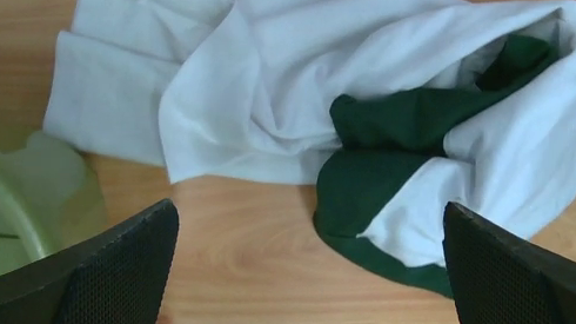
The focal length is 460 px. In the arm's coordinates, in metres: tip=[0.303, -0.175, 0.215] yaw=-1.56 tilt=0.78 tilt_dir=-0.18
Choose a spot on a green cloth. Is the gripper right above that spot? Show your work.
Green cloth: pixel (389, 134)
Spot straight below the gripper: (262, 155)
Error right in the image ≈ 0.084 m
Error up in the image ≈ 0.016 m
Image right, in the arm's axes = (cos(yaw), sin(yaw)) = (cos(-1.56), sin(-1.56)) = (0.011, -1.000)
Image up, in the arm's axes = (-sin(yaw), cos(yaw)) = (1.000, 0.011)
Move = error right × image right + error up × image up = 0.084 × (0.011, -1.000) + 0.016 × (1.000, 0.011) = (0.017, -0.084) m
Target = tip + move = (0.303, -0.175) + (0.017, -0.084) = (0.320, -0.259) m
Distance to move = √(0.017² + (-0.084)²) = 0.086 m
Lined up (within 0.02 m)? 0.086 ≥ 0.02, so no
